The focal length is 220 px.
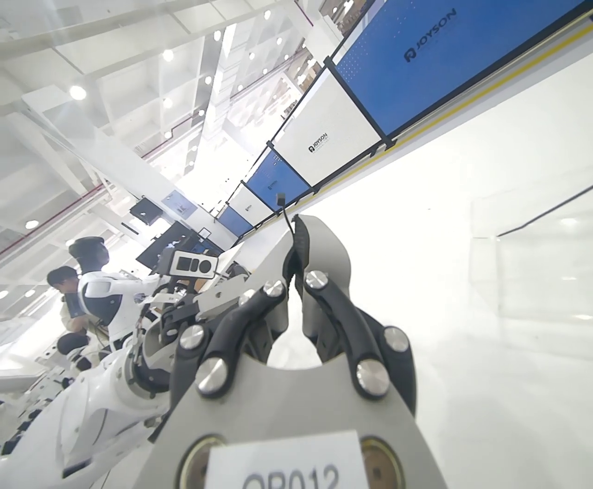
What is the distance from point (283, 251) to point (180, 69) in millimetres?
6235

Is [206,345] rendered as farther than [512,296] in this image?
No

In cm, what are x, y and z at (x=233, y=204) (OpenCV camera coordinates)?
(-138.3, -60.6, 442.6)

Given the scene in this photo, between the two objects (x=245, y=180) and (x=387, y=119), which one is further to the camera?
(x=245, y=180)

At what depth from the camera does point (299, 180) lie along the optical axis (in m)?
3.142

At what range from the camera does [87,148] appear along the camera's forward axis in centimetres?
346.8

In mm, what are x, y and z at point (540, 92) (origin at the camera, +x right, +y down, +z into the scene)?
(325, -190, 280)

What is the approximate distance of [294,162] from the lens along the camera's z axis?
2949 mm

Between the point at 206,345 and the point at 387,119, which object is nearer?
the point at 206,345

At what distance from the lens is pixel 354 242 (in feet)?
1.254

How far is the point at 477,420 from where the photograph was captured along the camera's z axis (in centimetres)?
13.1

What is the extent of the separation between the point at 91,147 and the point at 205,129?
9.324 feet

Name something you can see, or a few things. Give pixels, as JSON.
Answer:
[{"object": "faint clear rectangular sheet", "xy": [533, 264]}]

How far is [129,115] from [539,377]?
6042mm

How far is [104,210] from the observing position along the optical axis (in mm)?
4697

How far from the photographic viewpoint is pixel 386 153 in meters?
2.101

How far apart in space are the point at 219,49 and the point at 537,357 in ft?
22.260

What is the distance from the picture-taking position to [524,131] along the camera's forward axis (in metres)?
0.262
